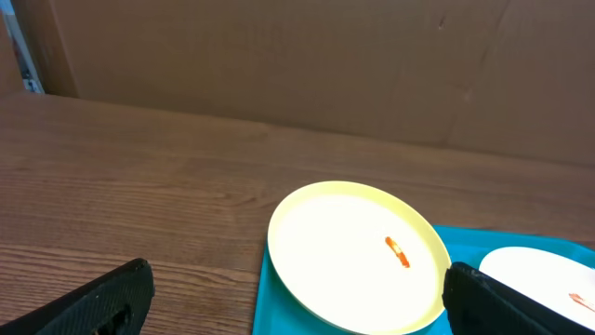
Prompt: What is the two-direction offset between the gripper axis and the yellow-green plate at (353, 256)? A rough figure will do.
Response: Right 6 centimetres, down 15 centimetres.

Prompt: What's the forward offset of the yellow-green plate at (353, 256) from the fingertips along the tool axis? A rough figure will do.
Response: About 18 centimetres.

